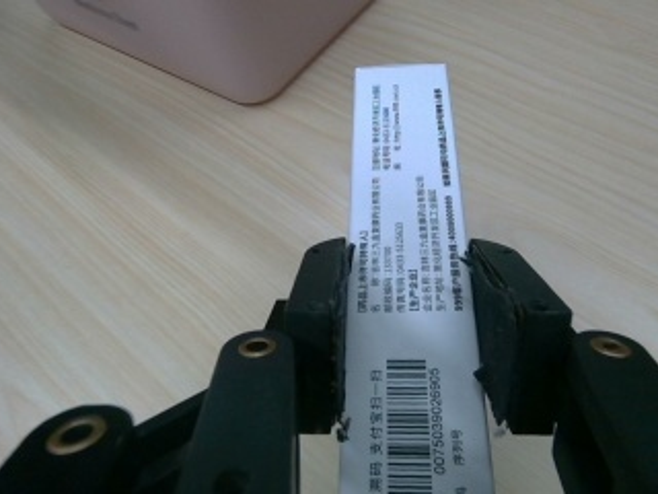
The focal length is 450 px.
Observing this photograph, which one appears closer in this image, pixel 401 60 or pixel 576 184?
pixel 576 184

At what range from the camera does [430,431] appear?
79mm

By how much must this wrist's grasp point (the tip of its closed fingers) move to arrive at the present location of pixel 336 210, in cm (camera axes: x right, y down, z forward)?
(-1.5, -2.4, 11.4)

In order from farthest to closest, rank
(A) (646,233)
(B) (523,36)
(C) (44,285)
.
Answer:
(B) (523,36), (C) (44,285), (A) (646,233)

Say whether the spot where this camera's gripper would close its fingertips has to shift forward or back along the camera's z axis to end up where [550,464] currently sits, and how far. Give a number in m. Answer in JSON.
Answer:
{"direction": "forward", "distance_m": 0.045}

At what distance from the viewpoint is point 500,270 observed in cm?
8.3

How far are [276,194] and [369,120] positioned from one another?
10.6 cm

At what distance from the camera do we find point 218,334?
0.200 metres

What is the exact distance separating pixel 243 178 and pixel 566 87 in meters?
0.192

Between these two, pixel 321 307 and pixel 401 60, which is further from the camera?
pixel 401 60

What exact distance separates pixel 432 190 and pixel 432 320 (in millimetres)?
38

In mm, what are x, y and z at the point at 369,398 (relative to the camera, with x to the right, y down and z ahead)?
(8, 28, 84)

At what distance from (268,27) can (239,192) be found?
8.7 cm

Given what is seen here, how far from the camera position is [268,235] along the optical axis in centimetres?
22.3

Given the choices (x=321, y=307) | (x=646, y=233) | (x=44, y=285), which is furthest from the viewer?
(x=44, y=285)

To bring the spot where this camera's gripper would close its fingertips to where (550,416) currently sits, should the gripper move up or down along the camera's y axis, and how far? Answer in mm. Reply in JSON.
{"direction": "down", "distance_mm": 23}

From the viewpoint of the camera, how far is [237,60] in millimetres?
240

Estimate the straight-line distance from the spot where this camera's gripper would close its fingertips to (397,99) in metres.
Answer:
0.062

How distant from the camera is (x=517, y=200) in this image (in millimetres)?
215

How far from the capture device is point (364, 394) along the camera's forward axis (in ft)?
0.276

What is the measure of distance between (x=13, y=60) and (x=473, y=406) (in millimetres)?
371

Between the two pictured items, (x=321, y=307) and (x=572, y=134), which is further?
(x=572, y=134)

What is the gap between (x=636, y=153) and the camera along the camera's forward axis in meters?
0.220

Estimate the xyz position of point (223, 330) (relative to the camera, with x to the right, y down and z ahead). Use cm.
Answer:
(-4.6, 3.7, 20.1)

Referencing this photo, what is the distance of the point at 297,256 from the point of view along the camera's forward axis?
21.5 cm

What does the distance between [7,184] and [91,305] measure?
102 millimetres

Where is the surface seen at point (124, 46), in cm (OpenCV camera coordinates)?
(-12.8, -12.7, 29.3)
